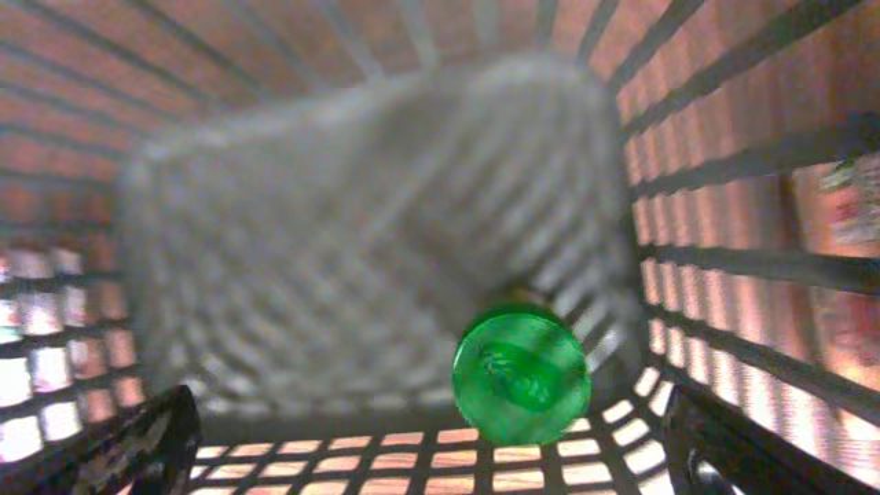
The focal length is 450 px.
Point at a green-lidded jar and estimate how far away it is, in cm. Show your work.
Position in the image: (520, 378)
Edges: (470, 326), (568, 424)
Apparent size = sqrt((568 - 470)^2 + (424 - 326)^2) = 139 px
Physical size: about 6.4 cm
Distance from the camera = focal length * physical size / apparent size = 450 * 6.4 / 139 = 20.7 cm
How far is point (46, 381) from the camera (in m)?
0.271
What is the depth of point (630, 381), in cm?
27.2
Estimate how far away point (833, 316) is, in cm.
12.9
